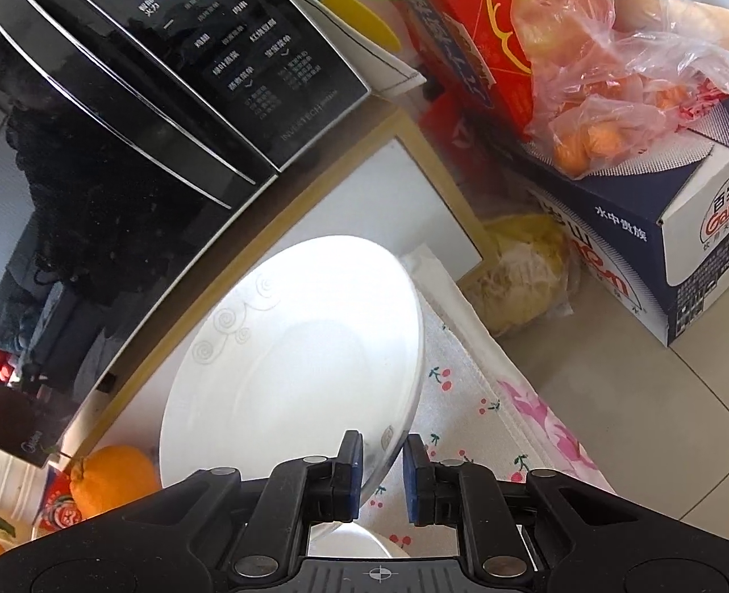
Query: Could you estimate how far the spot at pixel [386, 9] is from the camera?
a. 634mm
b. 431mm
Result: b
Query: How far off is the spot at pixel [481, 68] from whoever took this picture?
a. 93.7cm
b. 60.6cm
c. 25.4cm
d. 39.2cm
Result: d
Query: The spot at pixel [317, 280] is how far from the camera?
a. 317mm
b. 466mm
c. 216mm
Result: c
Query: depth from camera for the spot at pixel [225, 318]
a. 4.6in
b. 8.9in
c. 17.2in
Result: b
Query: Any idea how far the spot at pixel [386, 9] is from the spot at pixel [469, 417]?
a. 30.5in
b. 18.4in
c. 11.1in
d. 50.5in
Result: b
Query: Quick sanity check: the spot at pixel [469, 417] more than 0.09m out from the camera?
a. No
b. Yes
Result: b
